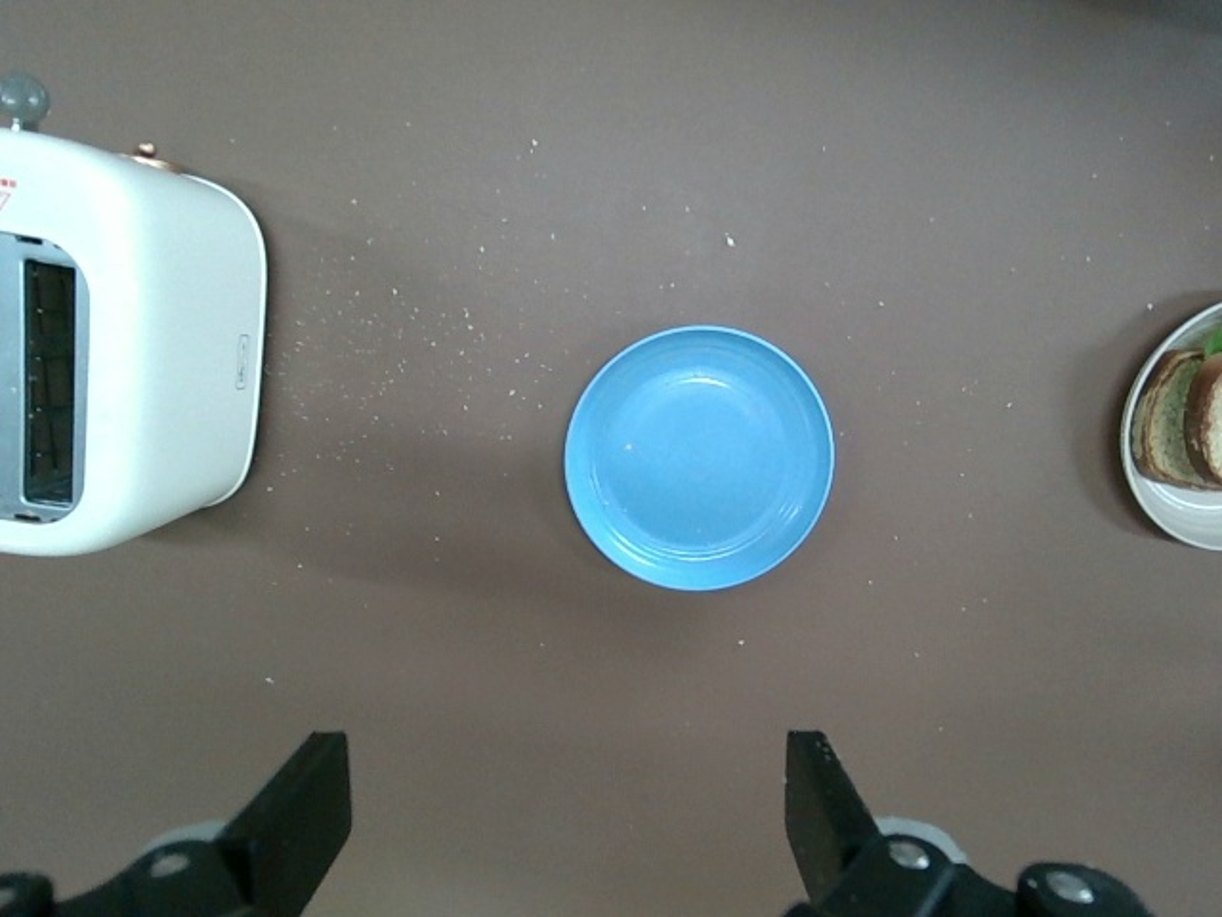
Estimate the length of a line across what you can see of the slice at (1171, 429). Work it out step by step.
Real size ≈ 10.0 cm
Opposite edges: (1161, 357), (1179, 486)
Size in the image = sqrt((1179 - 1161)^2 + (486 - 357)^2) = 130 px
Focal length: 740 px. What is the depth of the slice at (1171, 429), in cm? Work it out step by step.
Depth = focal length * real size / size in the image = 740 * 10.0 / 130 = 56.9 cm
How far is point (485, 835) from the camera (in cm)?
62.5
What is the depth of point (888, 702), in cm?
61.5
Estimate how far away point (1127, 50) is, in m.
0.519
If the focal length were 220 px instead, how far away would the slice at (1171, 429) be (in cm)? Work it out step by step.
Depth = focal length * real size / size in the image = 220 * 10.0 / 130 = 16.9 cm
